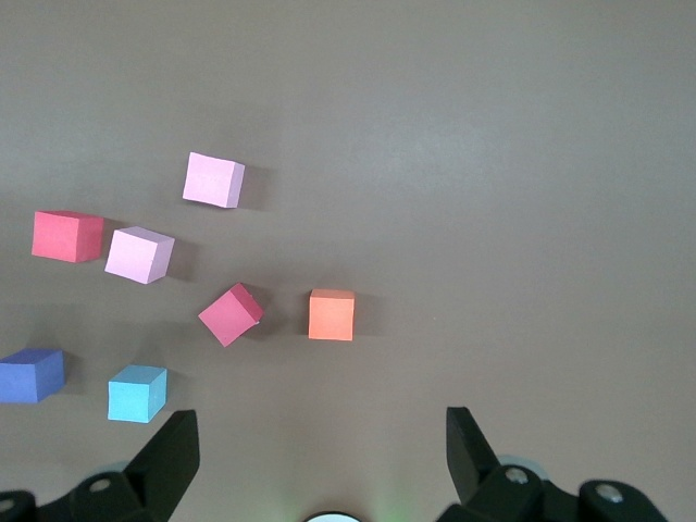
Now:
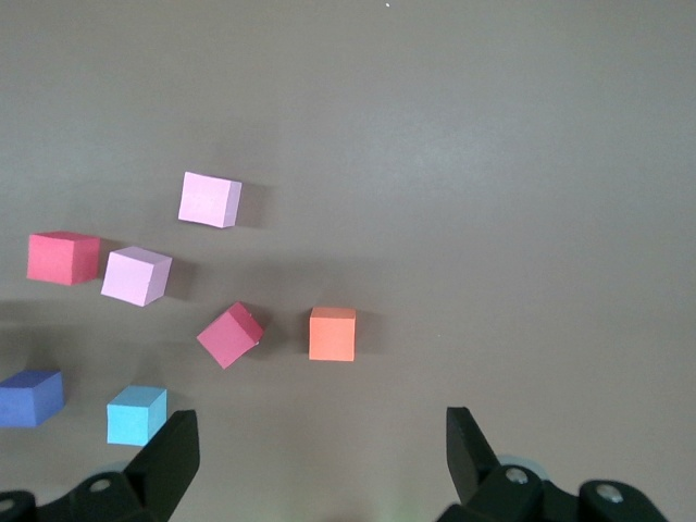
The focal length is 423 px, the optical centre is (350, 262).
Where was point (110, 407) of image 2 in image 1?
[111, 384]
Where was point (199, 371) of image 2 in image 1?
[199, 350]
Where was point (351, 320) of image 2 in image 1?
[350, 301]
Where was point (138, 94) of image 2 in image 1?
[144, 76]
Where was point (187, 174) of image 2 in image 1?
[192, 154]
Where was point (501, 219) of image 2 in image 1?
[498, 205]
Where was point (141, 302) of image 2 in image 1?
[145, 280]
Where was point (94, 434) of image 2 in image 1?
[95, 410]
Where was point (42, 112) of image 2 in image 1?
[49, 92]
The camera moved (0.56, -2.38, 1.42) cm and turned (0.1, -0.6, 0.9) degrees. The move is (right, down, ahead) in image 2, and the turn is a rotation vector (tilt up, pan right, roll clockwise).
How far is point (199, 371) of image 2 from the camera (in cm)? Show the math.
Match in image 1: (199, 350)
Lens distortion: small
With the camera's turn undone = (199, 350) rotated by (-0.1, 0.6, -0.9) degrees = (205, 353)
Shift in y = 353 − 371 = -18 px
Pixels from centre = 353 − 262 = 91 px
Depth = (focal length × move down − pixels from centre × move ahead) / shift = (423 × (-2.38) − 91 × 1.42) / (-18) = (-1006.74 − 129.22) / (-18) = -1135.96 / (-18) = 63.1 cm
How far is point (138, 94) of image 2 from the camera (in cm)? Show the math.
Match in image 1: (144, 76)
Lens distortion: small
With the camera's turn undone = (144, 76) rotated by (-0.1, 0.6, -0.9) degrees = (147, 81)
Shift in y = 81 − 94 = -13 px
Pixels from centre = 81 − 262 = -181 px
Depth = (focal length × move down − pixels from centre × move ahead) / shift = (423 × (-2.38) − (-181) × 1.42) / (-13) = (-1006.74 − (-257.02)) / (-13) = -749.72 / (-13) = 57.7 cm
